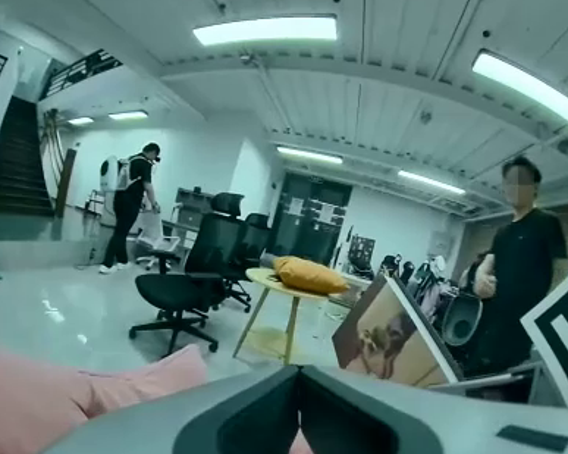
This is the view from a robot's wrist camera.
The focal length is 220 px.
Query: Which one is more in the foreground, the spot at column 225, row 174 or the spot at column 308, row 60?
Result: spot at column 308, row 60
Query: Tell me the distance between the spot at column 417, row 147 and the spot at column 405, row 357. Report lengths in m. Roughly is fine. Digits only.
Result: 3.9
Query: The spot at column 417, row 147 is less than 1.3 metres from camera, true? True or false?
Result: false
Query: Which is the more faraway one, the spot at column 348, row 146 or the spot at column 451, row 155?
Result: spot at column 348, row 146
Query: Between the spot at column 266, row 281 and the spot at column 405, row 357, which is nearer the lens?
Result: spot at column 405, row 357
